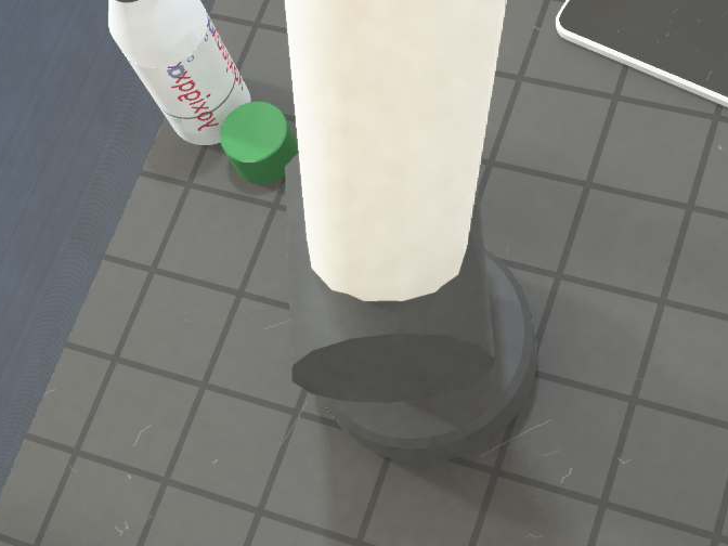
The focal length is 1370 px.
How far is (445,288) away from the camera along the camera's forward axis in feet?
1.868

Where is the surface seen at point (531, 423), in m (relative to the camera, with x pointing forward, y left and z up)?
(0.698, -0.085, -0.076)

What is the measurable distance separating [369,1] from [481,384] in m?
0.336

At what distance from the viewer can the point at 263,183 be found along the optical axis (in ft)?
2.563

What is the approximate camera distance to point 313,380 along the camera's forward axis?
60.2 centimetres

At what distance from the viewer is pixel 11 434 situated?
1.424 metres

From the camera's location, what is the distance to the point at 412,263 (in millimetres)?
529

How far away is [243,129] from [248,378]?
140 mm

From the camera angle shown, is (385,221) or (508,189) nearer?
(385,221)

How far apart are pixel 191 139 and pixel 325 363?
0.847ft

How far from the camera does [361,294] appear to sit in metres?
0.557

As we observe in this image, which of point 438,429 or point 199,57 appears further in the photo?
point 199,57

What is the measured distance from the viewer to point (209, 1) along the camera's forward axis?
1610 millimetres

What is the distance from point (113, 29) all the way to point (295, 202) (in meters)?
0.174

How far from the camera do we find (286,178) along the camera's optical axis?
61.8 centimetres

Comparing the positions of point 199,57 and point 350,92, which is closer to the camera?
point 350,92

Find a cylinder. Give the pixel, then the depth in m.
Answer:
[258,142], 0.760 m

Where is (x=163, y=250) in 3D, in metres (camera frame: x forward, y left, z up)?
(0.779, 0.115, 0.013)
